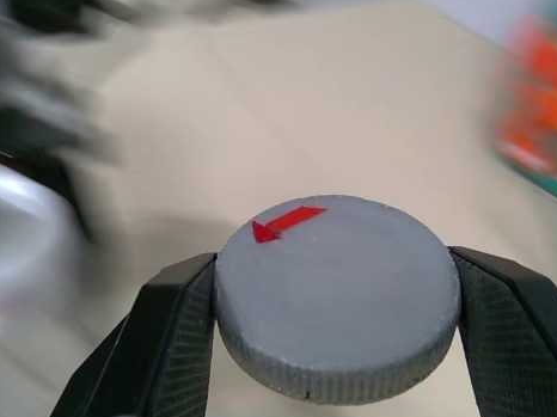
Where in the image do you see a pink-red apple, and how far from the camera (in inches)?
There isn't a pink-red apple in this view.
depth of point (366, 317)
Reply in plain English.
From the viewpoint of this photo, point (366, 317) is 3.3 inches away.
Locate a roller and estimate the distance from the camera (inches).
I don't see any roller in this image.
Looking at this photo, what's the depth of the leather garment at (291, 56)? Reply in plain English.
I'd need a view that shows the leather garment, and this one doesn't.
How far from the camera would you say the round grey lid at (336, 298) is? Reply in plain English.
Along the camera's viewing axis, the round grey lid at (336, 298) is 3.5 inches out.
